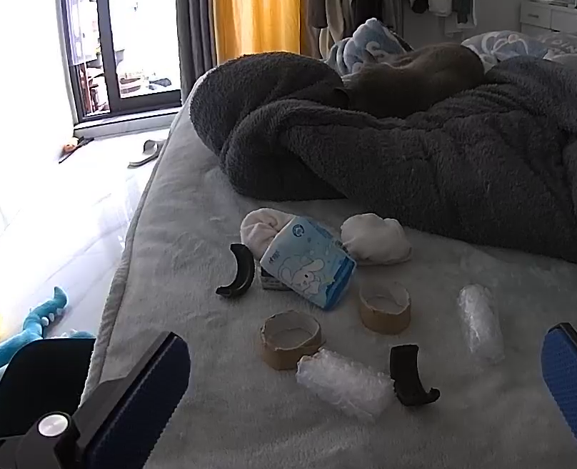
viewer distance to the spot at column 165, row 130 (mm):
2248
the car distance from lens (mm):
can't see any car
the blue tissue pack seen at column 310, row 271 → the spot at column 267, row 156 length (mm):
214
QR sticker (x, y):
not in this picture
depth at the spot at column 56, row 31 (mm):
2030
